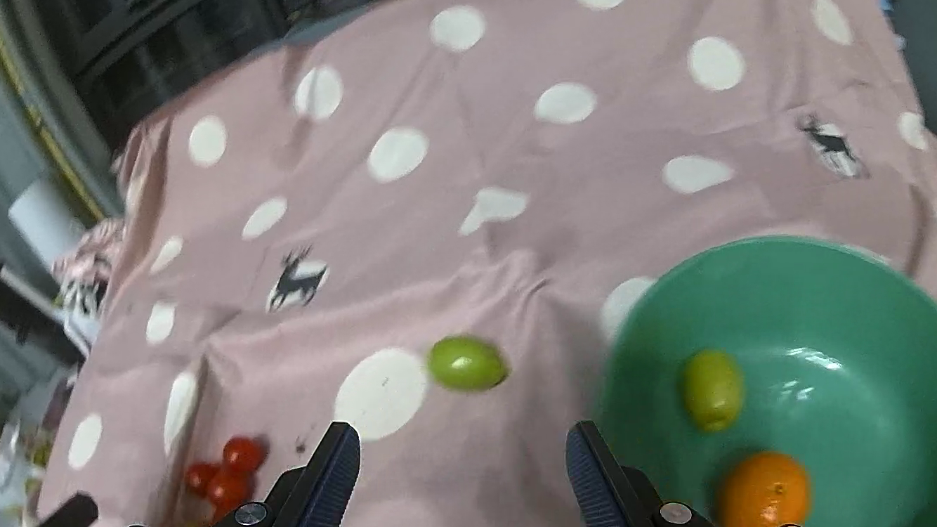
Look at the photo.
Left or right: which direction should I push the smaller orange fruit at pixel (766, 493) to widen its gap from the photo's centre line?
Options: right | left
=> right
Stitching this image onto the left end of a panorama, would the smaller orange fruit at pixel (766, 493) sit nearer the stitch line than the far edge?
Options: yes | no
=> yes
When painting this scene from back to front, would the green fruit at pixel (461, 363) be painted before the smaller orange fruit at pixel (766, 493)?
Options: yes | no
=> yes
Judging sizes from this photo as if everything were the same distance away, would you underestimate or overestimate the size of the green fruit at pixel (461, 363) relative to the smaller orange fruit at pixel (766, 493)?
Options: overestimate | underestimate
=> underestimate
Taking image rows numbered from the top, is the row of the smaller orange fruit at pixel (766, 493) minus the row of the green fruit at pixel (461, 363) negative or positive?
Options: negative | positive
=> positive
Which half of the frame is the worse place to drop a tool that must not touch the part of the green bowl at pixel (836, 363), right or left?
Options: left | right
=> right
